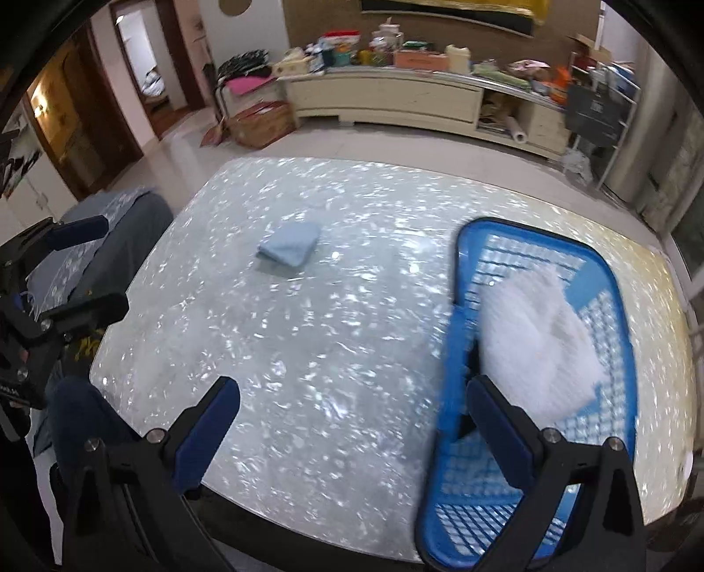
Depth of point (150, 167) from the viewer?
~164.7 cm
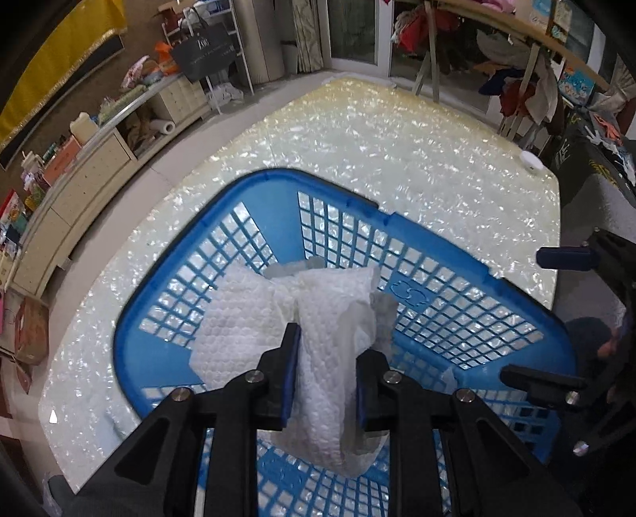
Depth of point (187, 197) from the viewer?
~33.4 cm
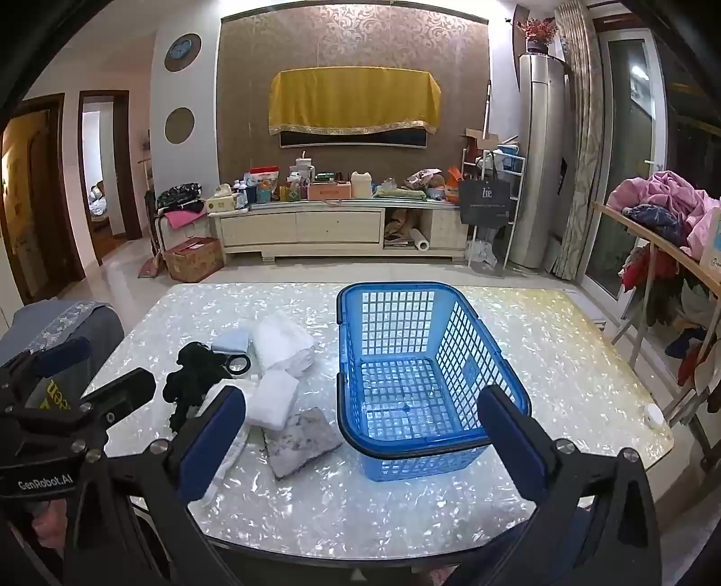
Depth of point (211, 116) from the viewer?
~146.7 cm
